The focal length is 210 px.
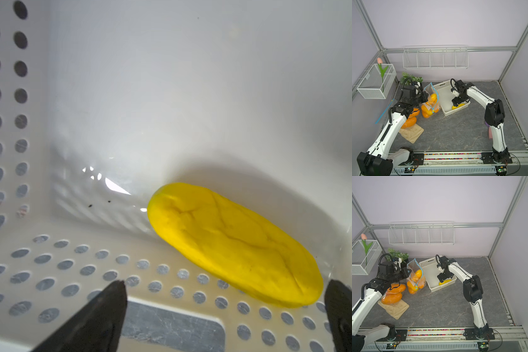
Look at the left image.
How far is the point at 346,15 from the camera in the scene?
105 mm

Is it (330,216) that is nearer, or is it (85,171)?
(330,216)

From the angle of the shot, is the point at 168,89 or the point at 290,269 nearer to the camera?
the point at 290,269

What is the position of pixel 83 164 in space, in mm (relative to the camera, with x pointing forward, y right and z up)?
(176, -66, 8)

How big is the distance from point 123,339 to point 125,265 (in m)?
0.046

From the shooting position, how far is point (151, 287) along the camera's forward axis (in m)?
0.142

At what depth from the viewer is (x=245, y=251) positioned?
12.5 cm

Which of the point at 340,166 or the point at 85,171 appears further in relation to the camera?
the point at 85,171

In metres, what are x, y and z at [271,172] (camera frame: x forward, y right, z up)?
(0.138, 0.067, 0.003)

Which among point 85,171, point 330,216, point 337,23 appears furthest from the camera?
point 85,171

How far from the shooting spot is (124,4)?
0.466 feet

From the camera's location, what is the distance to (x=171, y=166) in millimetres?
158

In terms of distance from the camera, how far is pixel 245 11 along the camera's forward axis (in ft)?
0.399

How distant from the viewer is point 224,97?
137 mm

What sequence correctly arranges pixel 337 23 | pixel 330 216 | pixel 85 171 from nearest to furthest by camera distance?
pixel 337 23 → pixel 330 216 → pixel 85 171

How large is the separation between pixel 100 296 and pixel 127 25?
0.143 m

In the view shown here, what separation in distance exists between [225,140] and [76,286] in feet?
0.404

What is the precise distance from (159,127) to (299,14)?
0.360 feet

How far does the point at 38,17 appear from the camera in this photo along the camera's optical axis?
153 millimetres

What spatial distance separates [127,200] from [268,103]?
0.122m

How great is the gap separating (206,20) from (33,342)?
0.180 meters

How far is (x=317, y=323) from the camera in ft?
0.401

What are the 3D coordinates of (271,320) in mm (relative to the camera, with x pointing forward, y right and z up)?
(124, 59, -85)
